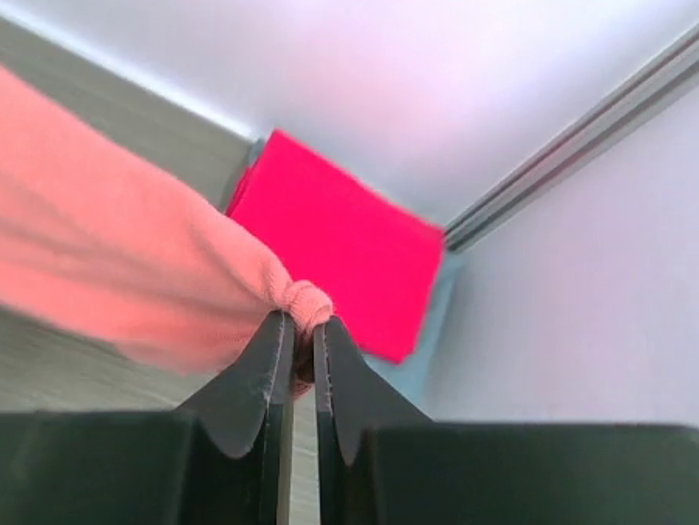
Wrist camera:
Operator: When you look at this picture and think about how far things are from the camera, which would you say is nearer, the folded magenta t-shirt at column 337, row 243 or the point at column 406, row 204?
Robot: the folded magenta t-shirt at column 337, row 243
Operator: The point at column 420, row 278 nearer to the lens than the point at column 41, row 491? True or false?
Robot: false
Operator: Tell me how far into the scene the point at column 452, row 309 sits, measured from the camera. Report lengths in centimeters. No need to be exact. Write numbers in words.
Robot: seventy-six centimetres
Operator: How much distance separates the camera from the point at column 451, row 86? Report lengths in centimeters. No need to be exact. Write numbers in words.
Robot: sixty-three centimetres
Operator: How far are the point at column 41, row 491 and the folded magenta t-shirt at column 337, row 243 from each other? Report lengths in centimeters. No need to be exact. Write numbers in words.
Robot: sixty-two centimetres
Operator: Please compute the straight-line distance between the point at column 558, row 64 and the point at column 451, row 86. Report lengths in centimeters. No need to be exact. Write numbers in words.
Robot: ten centimetres
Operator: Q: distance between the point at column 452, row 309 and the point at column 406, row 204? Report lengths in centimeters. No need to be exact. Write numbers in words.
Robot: fifteen centimetres
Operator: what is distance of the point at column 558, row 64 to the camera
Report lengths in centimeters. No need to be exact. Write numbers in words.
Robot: fifty-eight centimetres
